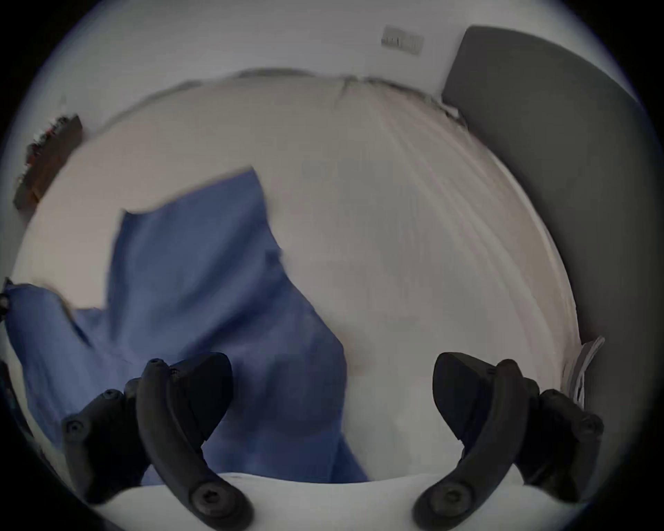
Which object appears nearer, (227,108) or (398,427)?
(398,427)

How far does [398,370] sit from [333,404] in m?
0.048

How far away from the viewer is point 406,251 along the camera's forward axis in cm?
15.6

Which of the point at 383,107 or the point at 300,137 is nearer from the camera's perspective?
the point at 300,137

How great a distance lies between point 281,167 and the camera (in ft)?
0.598

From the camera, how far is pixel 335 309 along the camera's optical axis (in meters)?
0.127

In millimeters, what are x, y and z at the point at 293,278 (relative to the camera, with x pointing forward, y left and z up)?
(133, 26, -8)

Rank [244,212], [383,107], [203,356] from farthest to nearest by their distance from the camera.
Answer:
[383,107], [244,212], [203,356]

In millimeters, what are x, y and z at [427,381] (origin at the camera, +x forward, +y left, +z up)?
(112, -67, -81)

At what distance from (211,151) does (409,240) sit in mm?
249

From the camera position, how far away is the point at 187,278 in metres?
0.120

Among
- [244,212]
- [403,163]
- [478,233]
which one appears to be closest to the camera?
[244,212]

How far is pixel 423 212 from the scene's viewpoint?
181 millimetres

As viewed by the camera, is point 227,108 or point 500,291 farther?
point 227,108

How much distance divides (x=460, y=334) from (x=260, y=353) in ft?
0.485

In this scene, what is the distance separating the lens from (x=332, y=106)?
278mm

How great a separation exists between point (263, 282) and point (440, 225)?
0.172 m

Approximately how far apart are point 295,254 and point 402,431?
0.147 m

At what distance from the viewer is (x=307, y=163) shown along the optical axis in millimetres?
190

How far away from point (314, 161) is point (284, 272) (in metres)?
0.133

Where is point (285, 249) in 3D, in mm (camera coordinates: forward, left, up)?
(142, 34, 13)

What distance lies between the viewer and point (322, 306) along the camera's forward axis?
0.418 ft

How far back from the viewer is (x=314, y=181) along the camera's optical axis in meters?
0.178
